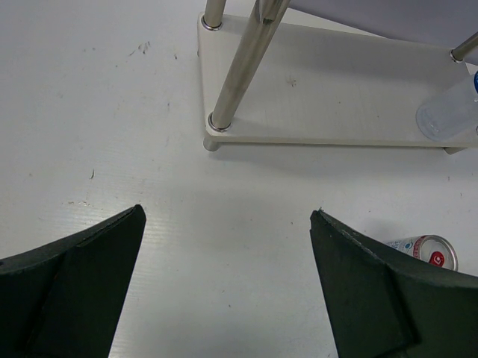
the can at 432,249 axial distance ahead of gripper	6.3 cm
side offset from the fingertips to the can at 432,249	21.5 cm right
